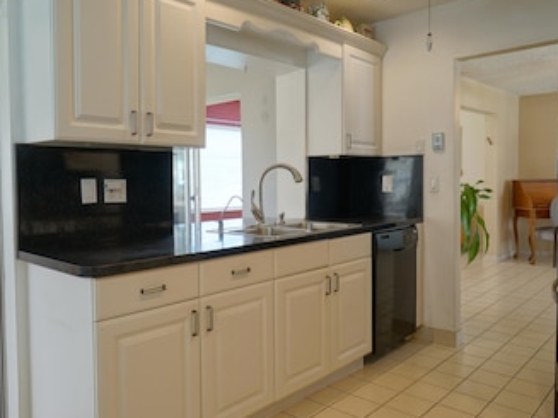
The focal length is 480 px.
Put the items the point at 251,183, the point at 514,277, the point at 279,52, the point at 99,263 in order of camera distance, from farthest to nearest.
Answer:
the point at 514,277
the point at 251,183
the point at 279,52
the point at 99,263

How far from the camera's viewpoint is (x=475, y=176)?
6.76 m

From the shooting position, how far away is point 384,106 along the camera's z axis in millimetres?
3724

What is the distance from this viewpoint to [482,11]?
3266mm

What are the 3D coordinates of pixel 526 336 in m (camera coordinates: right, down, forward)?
(1.86, 0.96, 3.70)

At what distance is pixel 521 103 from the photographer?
7.52 metres

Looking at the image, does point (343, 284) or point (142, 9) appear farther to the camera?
point (343, 284)

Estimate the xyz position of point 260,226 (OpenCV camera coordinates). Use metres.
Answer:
(-0.12, 0.11, 3.03)

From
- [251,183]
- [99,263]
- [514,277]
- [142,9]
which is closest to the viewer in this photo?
[99,263]

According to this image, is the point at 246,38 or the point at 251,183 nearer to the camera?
the point at 246,38

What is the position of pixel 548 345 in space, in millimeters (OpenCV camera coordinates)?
(1916, 971, 3501)

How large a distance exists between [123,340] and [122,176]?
38.2 inches

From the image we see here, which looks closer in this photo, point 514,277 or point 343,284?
point 343,284

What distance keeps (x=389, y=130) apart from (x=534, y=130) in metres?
4.82

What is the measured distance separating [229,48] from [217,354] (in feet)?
5.80

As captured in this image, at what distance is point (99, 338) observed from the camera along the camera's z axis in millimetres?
1654

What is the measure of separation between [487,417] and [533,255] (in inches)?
195

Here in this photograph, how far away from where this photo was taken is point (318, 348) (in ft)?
8.56

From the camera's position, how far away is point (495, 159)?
6835 mm

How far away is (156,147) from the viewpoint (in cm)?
245

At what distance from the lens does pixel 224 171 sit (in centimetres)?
603

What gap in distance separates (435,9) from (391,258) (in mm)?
1798

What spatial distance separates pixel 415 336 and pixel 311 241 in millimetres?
1585
